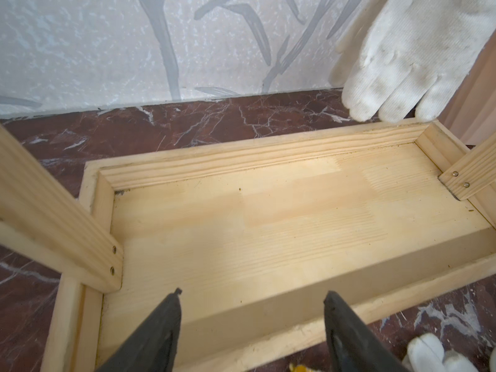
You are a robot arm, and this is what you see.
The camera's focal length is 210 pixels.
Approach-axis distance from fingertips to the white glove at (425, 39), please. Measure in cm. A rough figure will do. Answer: 16
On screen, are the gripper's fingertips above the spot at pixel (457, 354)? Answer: yes
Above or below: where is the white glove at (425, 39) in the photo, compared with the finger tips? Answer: above
